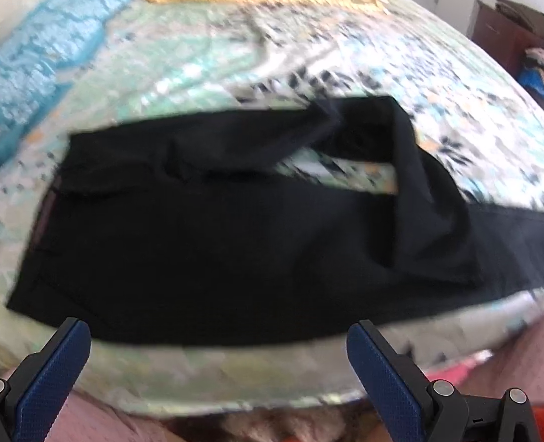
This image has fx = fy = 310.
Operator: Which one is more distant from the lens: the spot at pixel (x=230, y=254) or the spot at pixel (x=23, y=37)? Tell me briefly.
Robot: Probably the spot at pixel (x=23, y=37).
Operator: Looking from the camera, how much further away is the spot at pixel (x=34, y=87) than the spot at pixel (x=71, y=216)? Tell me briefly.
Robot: I'd say 6.6 in.
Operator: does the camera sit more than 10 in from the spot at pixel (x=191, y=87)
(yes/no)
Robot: yes
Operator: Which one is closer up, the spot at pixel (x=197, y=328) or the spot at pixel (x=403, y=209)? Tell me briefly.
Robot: The spot at pixel (x=197, y=328).
